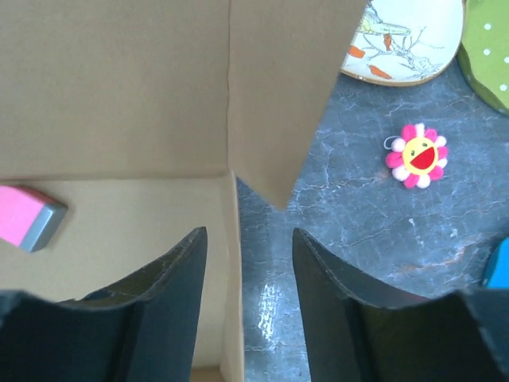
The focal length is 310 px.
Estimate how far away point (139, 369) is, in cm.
6.6
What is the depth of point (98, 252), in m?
0.29
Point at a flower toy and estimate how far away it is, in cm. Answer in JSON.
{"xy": [417, 158], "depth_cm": 31.9}
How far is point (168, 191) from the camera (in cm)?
29.9
